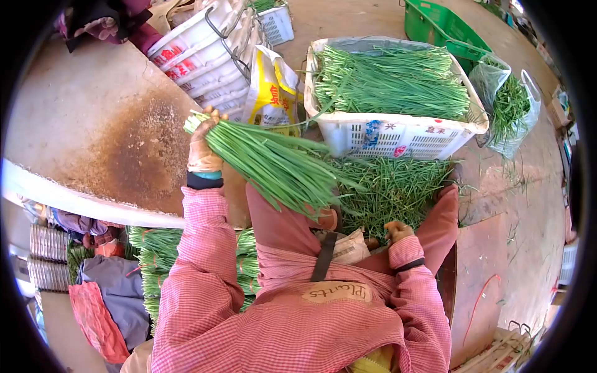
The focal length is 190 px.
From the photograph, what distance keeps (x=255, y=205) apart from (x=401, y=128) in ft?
1.632

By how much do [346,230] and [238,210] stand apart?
0.450 meters

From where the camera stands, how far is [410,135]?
542mm

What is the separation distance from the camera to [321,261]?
0.424 meters

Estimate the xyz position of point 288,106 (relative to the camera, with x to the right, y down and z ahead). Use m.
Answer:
(-0.026, -0.422, 0.915)

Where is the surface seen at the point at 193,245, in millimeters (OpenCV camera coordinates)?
(-171, 97, 285)

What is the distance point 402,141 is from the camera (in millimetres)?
588

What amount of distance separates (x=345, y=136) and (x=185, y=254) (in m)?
0.589

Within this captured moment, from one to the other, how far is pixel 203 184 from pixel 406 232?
46.0cm

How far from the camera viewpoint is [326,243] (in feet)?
1.656

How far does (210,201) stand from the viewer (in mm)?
297

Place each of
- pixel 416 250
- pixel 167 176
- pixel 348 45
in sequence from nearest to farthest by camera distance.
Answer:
pixel 416 250, pixel 167 176, pixel 348 45

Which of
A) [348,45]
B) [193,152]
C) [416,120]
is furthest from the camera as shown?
[348,45]

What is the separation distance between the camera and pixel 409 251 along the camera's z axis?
35.3 centimetres

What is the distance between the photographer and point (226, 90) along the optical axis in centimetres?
56.7

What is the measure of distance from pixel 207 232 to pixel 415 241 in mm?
442

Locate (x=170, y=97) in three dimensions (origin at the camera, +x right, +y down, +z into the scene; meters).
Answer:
(-0.351, -0.261, 0.414)

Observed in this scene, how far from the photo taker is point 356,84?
0.541 meters

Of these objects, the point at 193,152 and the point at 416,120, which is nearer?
the point at 193,152

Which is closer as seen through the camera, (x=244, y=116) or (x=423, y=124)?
(x=423, y=124)

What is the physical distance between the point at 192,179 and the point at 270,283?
31.8 centimetres

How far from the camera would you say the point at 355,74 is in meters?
0.566

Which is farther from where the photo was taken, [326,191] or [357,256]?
[357,256]
